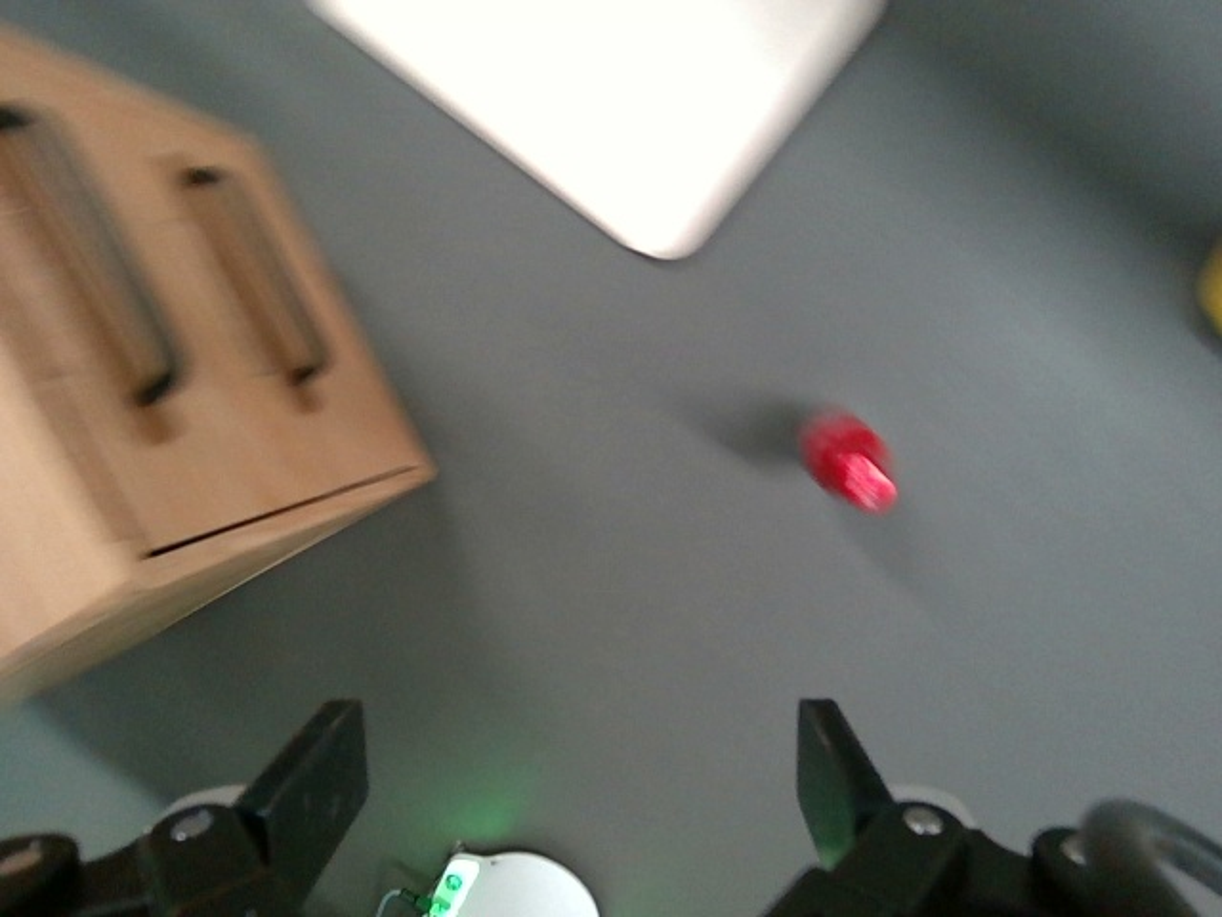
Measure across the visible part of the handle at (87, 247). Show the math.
Physical size ≈ 3.2 cm
Edge pixels: (61, 263), (117, 230)
Apparent size = sqrt((117 - 61)^2 + (263 - 230)^2) = 65 px
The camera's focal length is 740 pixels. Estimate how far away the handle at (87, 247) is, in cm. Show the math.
Depth = focal length * physical size / apparent size = 740 * 3.2 / 65 = 36.4 cm
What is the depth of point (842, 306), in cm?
57.9
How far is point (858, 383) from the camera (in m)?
0.586
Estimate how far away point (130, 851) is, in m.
0.098
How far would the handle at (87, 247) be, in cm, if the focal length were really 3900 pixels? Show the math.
Depth = focal length * physical size / apparent size = 3900 * 3.2 / 65 = 192.0 cm
